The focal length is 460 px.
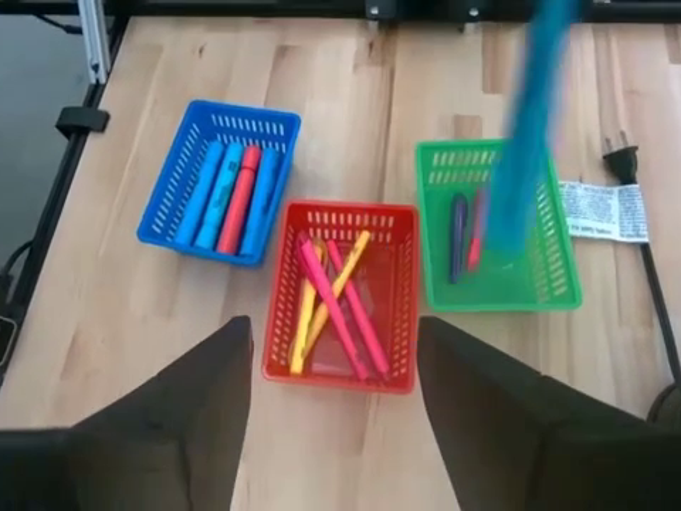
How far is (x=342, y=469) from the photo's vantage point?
36.9 cm

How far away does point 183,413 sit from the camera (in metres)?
0.059

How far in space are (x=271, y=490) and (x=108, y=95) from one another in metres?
0.461

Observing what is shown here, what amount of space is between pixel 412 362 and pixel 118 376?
0.852 ft

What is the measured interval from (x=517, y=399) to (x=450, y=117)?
18.12 inches

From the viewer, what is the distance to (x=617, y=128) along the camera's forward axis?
482 mm

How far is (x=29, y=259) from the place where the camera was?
1.423 feet

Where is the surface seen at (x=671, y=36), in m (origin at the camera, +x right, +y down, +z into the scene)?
(0.349, -0.232, 0.522)

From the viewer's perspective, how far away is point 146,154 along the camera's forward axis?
1.584 feet

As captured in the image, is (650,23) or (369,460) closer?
(369,460)

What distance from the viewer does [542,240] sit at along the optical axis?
1.342 feet

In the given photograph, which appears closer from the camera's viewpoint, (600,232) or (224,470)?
(224,470)

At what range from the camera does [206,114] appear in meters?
0.445

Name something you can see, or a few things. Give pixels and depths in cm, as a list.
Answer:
- blue basket (222, 179): 44.9 cm
- green basket (500, 290): 42.1 cm
- red basket (339, 290): 40.1 cm

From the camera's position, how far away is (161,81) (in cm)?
51.9

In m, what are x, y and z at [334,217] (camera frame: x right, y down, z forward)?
(-0.007, -0.033, 0.405)

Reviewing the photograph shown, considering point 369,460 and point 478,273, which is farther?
point 478,273

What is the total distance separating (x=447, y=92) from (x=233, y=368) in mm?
485
